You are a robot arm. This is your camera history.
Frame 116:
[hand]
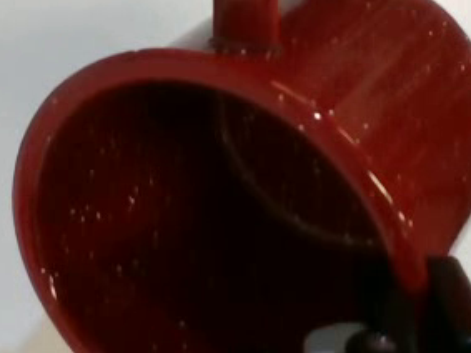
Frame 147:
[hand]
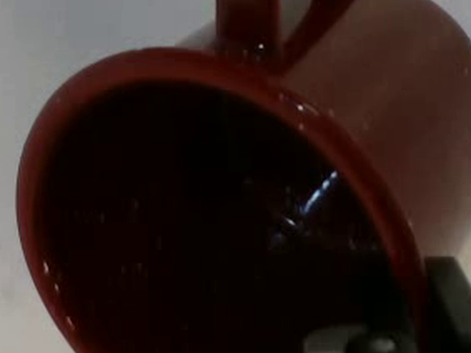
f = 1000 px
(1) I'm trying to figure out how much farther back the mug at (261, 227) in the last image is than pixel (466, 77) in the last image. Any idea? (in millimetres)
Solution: 47
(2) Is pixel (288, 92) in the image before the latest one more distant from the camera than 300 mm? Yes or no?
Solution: no
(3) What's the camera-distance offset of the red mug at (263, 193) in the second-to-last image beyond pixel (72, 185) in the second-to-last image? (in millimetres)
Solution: 47
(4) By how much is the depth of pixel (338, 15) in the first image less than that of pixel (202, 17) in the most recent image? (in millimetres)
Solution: 157
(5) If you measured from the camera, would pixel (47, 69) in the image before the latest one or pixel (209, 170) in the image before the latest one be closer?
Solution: pixel (209, 170) in the image before the latest one
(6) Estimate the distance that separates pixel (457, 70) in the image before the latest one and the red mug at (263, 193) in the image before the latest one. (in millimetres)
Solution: 71
